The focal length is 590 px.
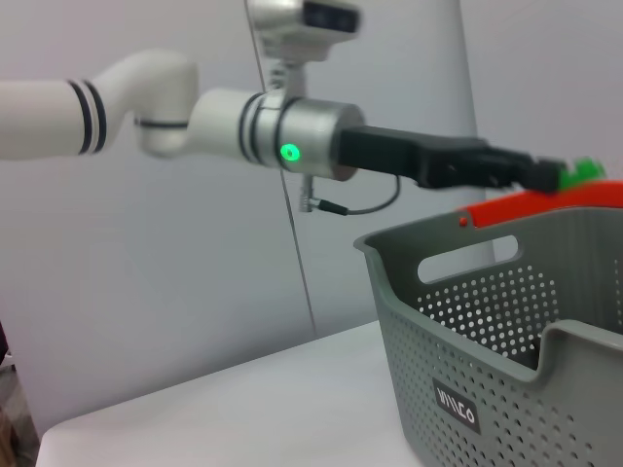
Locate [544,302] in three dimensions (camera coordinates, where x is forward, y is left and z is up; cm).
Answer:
(61.3, -23.4, -6.9)

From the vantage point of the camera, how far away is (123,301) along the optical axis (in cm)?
80.5

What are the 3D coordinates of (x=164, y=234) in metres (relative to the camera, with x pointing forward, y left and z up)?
(0.809, 0.210, 0.001)

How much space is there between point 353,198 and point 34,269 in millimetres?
446

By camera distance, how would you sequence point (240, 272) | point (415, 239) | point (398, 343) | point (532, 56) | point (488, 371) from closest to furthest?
point (488, 371)
point (398, 343)
point (415, 239)
point (532, 56)
point (240, 272)

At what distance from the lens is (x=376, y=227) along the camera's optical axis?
903 millimetres

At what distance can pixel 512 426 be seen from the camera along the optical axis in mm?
332

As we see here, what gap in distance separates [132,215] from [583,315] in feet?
1.842

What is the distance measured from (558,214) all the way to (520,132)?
0.225 meters

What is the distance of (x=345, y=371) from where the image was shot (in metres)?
0.740

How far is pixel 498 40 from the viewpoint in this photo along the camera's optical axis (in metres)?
0.782

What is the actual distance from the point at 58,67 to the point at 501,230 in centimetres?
56.1

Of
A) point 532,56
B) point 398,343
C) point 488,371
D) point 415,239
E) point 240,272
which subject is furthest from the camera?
point 240,272

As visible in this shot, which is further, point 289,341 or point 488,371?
point 289,341

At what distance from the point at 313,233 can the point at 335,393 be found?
0.269 m

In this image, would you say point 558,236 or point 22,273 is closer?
point 558,236

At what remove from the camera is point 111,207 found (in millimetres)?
782

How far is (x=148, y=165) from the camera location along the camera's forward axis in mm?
788

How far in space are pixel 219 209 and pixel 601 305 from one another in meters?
0.492

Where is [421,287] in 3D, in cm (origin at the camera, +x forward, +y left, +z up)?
(58.0, -10.2, -5.1)

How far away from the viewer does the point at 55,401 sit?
2.609 feet

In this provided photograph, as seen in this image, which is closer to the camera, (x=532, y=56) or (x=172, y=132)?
(x=172, y=132)

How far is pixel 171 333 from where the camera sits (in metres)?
0.833
